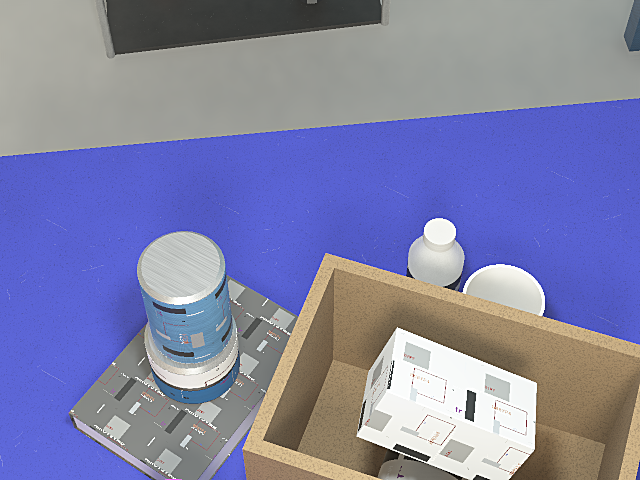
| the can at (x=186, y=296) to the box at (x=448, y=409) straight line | 233 millimetres |
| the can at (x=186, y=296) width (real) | 72 millimetres |
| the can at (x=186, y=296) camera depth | 954 millimetres |
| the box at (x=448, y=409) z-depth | 900 millimetres |
